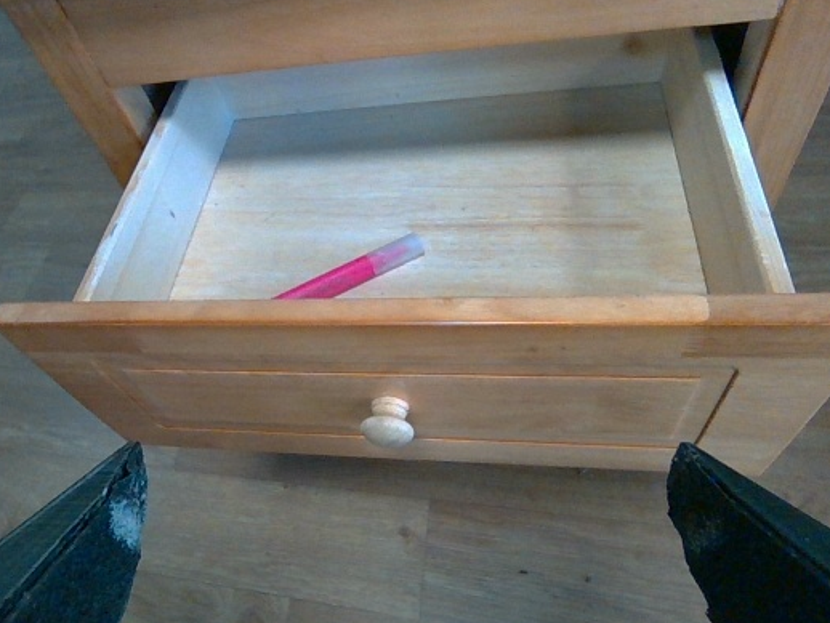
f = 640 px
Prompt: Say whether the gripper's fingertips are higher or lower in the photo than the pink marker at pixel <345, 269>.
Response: In the photo, the gripper's fingertips appear lower than the pink marker at pixel <345, 269>.

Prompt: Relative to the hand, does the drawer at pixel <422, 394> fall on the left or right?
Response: The answer is right.

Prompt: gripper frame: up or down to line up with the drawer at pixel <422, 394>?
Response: In the gripper's own frame, pointing straight at the drawer at pixel <422, 394> requires the gripper to move down.

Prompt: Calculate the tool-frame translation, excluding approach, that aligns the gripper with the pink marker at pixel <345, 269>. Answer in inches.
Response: The gripper should go 0.3 inches left and 4.3 inches down.

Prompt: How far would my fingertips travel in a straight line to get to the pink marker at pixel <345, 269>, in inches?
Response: 12.3 inches, roughly.

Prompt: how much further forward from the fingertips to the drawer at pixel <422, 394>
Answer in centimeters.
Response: 16.3 centimeters along the approach axis.

